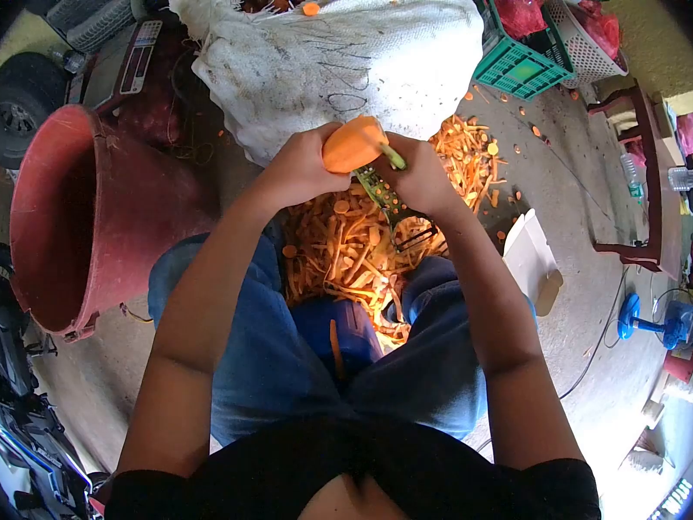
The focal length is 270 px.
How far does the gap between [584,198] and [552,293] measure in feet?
1.67

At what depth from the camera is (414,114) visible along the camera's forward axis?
15.53 inches

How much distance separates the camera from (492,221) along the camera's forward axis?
2.668ft

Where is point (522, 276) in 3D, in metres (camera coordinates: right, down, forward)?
(0.620, 0.055, 0.789)

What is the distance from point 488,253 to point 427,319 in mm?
194

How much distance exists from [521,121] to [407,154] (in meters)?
0.94

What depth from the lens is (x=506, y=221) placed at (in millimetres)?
812

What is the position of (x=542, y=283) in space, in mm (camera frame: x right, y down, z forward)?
(753, 87, 817)

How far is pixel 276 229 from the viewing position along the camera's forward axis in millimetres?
720

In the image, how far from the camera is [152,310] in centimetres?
27.7

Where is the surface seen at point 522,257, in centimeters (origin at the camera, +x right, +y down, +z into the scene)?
(61.9, -1.1, 79.4)

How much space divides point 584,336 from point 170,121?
193.3 cm

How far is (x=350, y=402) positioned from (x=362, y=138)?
0.38 m

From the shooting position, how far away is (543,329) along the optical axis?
86.5 cm

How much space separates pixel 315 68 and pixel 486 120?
796mm

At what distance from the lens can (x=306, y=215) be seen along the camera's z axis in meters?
0.76

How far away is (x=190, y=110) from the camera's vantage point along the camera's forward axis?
0.69 meters

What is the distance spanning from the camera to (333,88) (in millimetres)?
300
